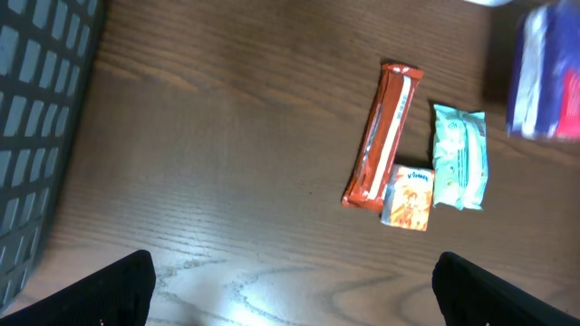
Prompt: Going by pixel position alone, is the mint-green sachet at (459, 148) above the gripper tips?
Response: yes

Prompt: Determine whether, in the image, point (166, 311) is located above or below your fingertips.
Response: below

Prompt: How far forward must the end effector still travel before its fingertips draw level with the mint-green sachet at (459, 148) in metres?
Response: 0.246 m

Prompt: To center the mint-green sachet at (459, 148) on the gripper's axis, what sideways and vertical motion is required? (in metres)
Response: right: 0.197 m / down: 0.062 m

